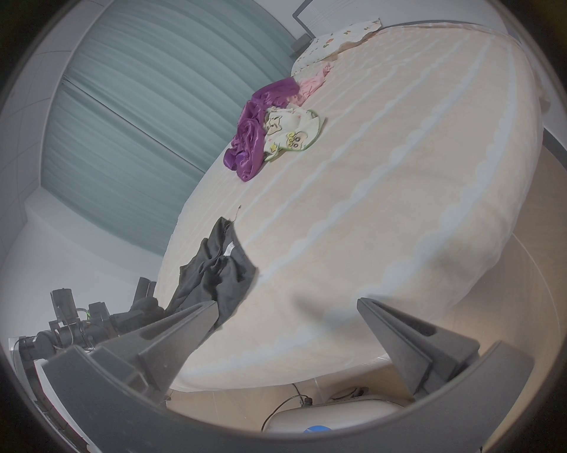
Operator: Please report the distance between the lens and the surface at <370, 267>.
Robot: 4.0 inches from the camera.
Operator: What distance separates the surface at <329, 194> from the camera?
Robot: I'd estimate 6.4 inches.
Operator: What distance is there between the surface at <346, 230> and the surface at <329, 194>?
Robot: Close to 2.0 inches.
